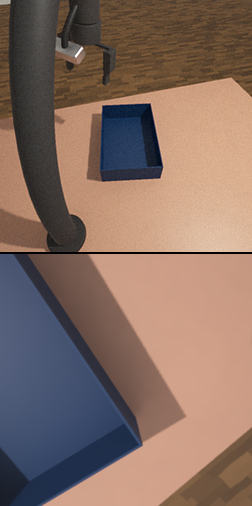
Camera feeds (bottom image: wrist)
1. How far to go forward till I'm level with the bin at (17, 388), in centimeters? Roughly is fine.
22 cm
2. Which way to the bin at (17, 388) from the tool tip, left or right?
left
